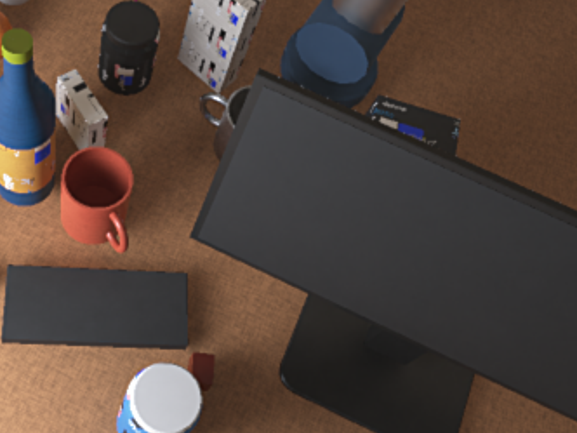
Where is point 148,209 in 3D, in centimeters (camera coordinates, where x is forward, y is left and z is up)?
(103.5, 17.9, 0.9)

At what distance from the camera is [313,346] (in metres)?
1.011

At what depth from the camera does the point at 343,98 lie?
1.141 metres

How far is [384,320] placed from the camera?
92.4 cm

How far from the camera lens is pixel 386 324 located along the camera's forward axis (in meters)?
0.930

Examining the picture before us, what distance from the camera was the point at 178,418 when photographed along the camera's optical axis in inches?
31.17

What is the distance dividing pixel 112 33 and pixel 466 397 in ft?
2.014

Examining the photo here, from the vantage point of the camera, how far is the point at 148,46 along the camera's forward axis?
1007mm

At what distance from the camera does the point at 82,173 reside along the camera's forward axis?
0.979m

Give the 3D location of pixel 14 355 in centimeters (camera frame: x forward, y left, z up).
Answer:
(91.7, 31.6, -16.2)

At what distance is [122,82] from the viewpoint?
1058 mm

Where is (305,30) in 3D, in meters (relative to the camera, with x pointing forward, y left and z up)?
(1.059, -0.020, 0.239)

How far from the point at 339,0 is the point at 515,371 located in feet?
1.560

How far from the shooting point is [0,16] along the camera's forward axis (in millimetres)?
1021

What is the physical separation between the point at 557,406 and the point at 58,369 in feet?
1.794
